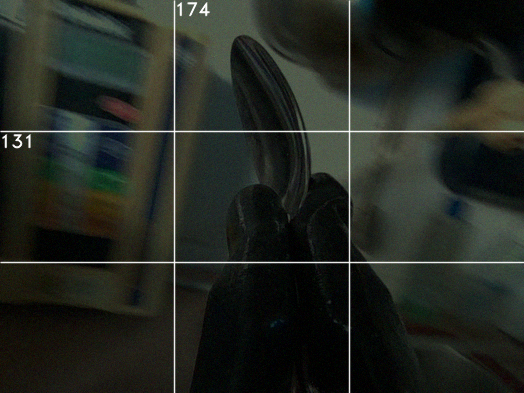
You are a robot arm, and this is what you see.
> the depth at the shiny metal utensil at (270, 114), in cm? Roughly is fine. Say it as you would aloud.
Ten centimetres.
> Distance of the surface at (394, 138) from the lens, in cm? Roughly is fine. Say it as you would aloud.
Fifty-one centimetres.
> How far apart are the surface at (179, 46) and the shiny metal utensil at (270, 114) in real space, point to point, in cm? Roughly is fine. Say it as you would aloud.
Twenty centimetres.
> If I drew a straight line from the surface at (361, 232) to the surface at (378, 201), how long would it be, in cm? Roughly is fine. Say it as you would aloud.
Five centimetres.
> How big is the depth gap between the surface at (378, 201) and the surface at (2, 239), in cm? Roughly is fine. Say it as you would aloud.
Twenty-six centimetres.
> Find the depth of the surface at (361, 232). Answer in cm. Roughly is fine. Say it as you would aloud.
Fifty-three centimetres.
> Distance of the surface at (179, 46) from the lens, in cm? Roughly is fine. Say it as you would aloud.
Twenty-seven centimetres.
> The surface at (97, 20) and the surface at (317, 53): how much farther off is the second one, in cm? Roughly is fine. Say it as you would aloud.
Eighteen centimetres.
